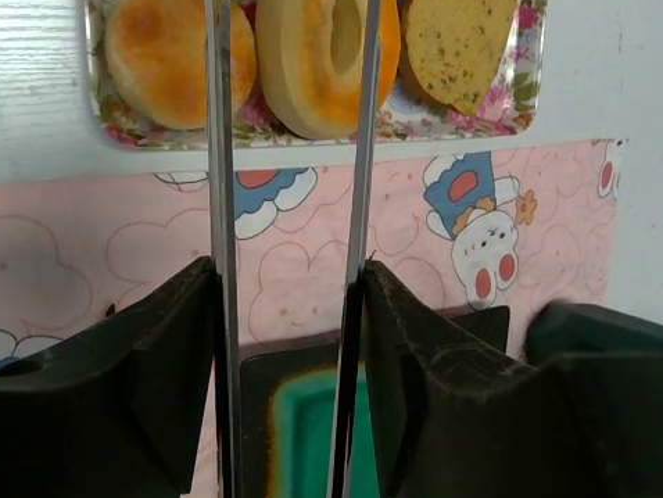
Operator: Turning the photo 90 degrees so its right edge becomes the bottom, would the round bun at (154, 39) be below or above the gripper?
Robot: Above
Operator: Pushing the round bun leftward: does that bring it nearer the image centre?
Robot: No
